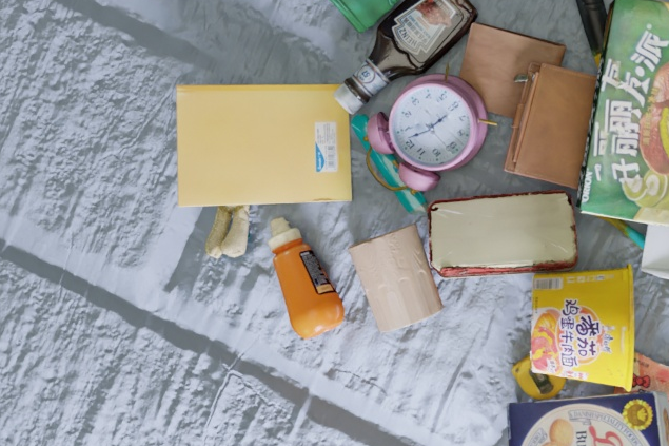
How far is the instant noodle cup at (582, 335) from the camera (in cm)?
106.9
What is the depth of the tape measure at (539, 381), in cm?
112.8
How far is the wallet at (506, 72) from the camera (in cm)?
113.7
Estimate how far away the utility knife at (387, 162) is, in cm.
117.3
